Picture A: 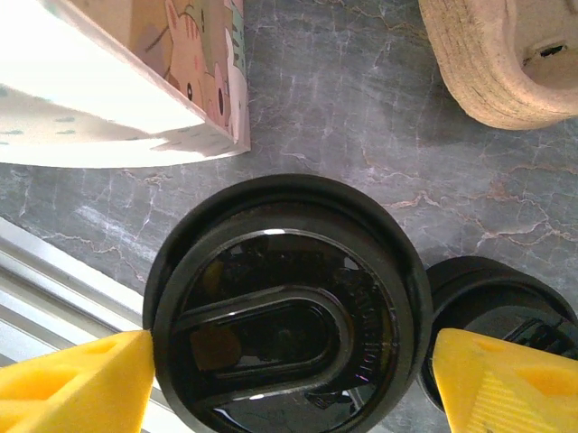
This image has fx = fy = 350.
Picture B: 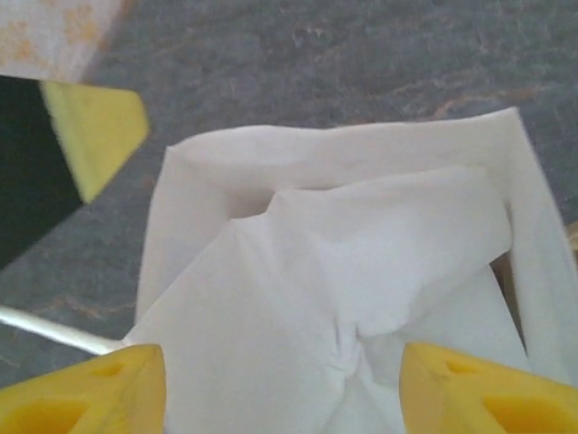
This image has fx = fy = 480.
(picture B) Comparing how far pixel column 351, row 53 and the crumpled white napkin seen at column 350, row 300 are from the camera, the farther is pixel column 351, row 53.
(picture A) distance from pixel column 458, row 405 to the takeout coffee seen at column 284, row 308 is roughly 47 millimeters
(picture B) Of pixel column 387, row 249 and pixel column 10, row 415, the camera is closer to pixel column 10, row 415.
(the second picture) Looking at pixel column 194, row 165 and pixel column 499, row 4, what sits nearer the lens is pixel column 194, row 165.
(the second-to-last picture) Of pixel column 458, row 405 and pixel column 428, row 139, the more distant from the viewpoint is pixel column 428, row 139.
